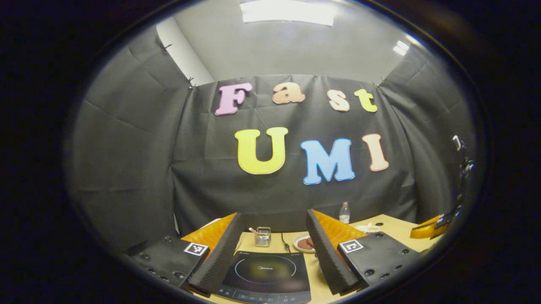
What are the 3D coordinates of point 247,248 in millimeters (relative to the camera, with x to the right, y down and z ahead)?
(-120, 559, 534)

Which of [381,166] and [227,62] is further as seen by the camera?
[227,62]

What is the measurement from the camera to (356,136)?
83.1 cm

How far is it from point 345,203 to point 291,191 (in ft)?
1.101

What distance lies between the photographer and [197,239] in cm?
7.4

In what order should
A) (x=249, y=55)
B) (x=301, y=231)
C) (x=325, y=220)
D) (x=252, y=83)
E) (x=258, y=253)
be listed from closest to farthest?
(x=325, y=220) → (x=258, y=253) → (x=301, y=231) → (x=252, y=83) → (x=249, y=55)

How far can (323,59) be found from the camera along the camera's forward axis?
1.572 metres

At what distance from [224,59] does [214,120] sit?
5.618 feet

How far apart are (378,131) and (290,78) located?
3.023ft

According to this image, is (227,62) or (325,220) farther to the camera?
(227,62)

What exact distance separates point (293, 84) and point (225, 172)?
970mm

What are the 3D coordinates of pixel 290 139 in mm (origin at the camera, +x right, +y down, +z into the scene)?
(133, -114, 871)

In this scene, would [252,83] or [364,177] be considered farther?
[252,83]

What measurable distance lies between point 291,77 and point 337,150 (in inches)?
32.67

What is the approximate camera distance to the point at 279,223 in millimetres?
747

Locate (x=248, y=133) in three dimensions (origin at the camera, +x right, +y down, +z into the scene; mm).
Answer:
(-148, -161, 885)

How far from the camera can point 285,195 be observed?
78.9cm

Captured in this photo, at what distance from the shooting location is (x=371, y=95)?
892mm

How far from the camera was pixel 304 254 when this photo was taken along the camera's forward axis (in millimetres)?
442

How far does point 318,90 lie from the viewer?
95.9 centimetres

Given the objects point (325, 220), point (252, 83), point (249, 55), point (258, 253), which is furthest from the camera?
point (249, 55)

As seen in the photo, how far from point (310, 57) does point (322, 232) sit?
2.480 metres

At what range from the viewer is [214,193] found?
31.52 inches
